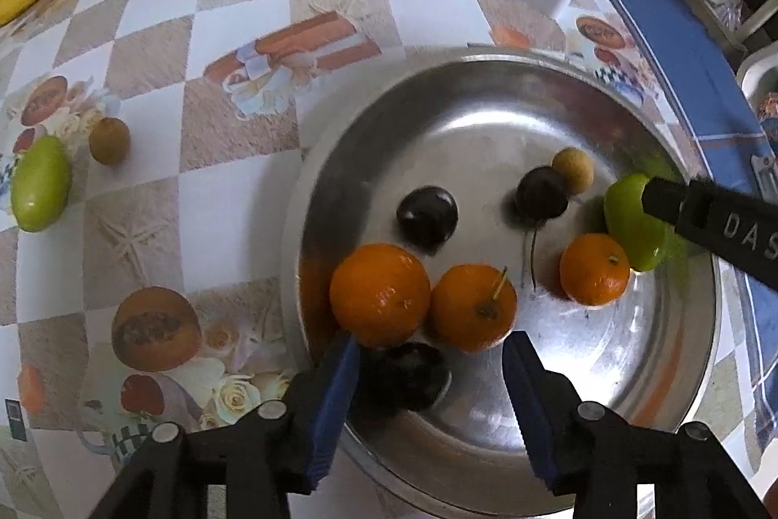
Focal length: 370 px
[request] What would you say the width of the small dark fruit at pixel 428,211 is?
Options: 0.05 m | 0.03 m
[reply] 0.03 m
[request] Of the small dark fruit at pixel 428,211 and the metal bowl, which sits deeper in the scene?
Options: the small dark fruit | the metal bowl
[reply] the metal bowl
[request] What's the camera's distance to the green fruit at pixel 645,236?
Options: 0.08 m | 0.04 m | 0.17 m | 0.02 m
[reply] 0.17 m
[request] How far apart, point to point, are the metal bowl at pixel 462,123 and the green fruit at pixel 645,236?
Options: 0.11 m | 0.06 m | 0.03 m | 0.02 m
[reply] 0.11 m
